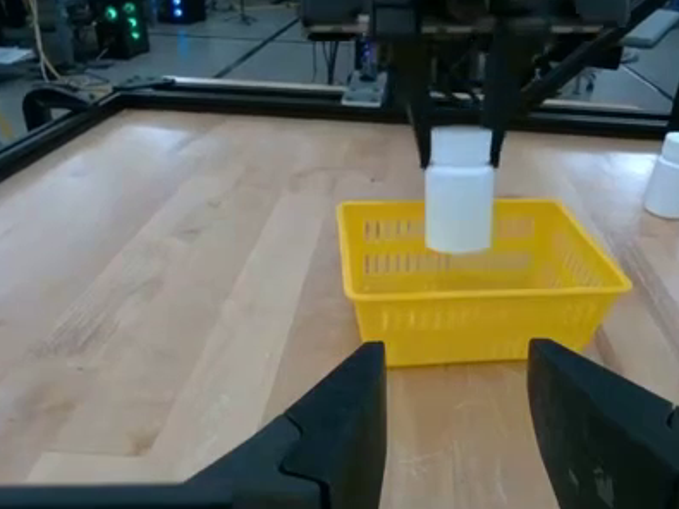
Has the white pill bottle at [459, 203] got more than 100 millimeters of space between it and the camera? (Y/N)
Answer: Y
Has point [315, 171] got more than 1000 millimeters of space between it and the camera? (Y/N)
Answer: N
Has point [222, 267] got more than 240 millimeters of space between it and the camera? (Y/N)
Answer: Y
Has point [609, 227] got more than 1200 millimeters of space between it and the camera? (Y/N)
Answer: N
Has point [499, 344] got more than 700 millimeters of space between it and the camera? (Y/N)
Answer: N
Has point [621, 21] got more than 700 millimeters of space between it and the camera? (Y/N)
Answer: N
